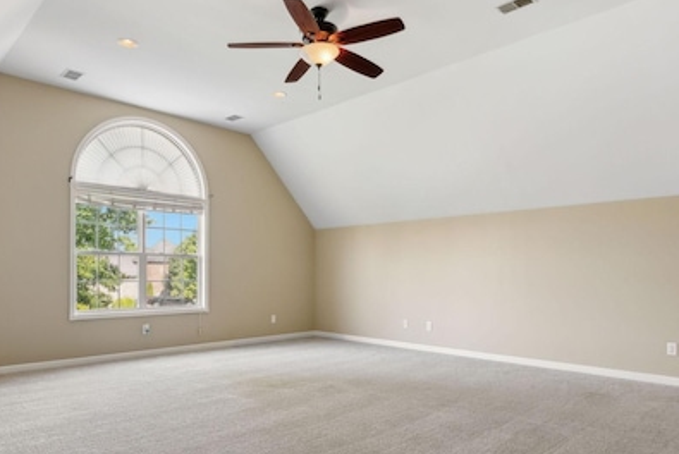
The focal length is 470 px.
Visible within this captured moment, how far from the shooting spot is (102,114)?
19.4 feet

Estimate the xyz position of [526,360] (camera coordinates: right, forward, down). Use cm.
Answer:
(233, 581, 168)

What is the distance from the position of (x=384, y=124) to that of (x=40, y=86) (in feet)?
13.2

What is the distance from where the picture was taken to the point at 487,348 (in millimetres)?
6152

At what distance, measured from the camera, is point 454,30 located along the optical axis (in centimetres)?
425

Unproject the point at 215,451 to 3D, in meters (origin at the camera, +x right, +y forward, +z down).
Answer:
(-0.79, 2.80, 1.42)

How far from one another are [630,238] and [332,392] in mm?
3648

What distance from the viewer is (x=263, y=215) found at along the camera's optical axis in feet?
24.9

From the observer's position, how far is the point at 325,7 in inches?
152

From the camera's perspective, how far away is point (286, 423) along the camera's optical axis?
335cm

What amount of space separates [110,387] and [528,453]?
3710 mm

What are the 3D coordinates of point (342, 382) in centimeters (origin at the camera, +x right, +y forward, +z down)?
(3, 467, 161)

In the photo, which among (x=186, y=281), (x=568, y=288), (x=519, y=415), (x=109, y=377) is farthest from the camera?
(x=186, y=281)

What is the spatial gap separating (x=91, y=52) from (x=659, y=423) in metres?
5.87

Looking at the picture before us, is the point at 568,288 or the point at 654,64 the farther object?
the point at 568,288

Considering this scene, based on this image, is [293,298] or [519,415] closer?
[519,415]

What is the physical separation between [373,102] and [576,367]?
12.8 ft

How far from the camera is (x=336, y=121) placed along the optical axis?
6397 mm

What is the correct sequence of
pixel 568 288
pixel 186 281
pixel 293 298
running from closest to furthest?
pixel 568 288 < pixel 186 281 < pixel 293 298

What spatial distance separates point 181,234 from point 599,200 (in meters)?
5.32

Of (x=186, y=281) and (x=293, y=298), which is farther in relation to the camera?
(x=293, y=298)

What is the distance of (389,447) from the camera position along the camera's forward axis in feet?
9.50

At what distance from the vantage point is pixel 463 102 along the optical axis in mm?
5321
